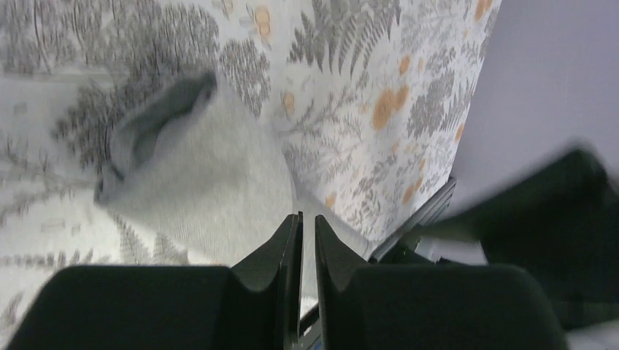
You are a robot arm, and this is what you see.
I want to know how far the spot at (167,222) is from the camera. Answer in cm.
18.7 centimeters
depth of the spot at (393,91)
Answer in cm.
35.0 centimeters
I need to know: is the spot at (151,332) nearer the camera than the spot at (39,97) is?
Yes
